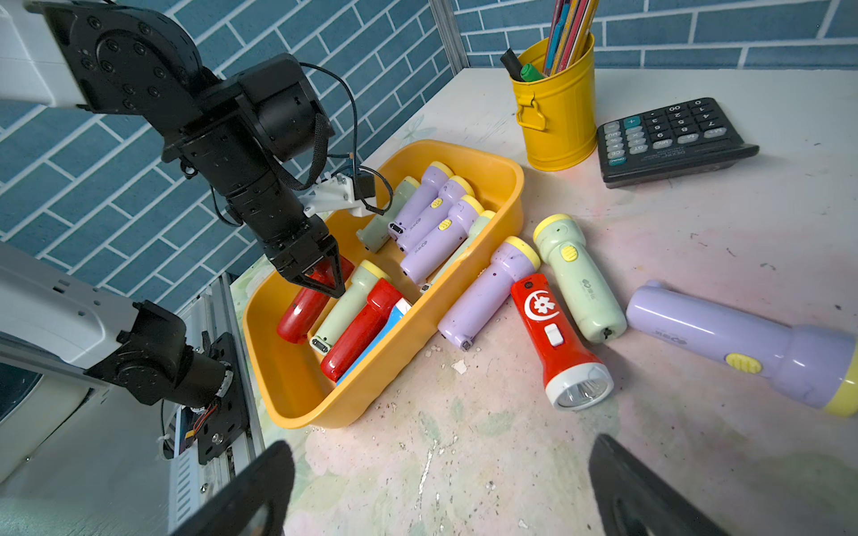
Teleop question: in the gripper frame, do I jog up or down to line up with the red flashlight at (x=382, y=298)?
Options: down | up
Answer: down
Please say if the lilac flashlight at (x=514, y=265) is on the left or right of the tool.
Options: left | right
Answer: right
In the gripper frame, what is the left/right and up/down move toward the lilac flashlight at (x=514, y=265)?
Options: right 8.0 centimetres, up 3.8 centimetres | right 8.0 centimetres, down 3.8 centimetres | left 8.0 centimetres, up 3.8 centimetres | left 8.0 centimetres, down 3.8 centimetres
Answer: right 8.0 centimetres, down 3.8 centimetres
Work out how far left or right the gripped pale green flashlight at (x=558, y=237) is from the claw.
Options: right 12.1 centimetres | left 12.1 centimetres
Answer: right 12.1 centimetres
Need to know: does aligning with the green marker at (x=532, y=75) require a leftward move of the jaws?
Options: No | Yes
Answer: No
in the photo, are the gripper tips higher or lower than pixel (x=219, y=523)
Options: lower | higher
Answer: higher
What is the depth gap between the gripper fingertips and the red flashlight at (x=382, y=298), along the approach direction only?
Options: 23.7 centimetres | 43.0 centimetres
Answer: 23.7 centimetres
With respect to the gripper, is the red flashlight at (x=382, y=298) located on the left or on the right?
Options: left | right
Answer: left
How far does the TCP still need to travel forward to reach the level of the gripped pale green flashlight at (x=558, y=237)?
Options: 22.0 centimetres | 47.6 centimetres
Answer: 22.0 centimetres
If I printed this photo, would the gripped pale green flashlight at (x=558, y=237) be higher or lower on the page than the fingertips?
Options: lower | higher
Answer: higher
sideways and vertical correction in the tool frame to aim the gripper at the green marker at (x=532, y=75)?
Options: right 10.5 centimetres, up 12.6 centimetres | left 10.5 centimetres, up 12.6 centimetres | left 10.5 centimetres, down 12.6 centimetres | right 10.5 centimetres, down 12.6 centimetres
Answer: right 10.5 centimetres, up 12.6 centimetres
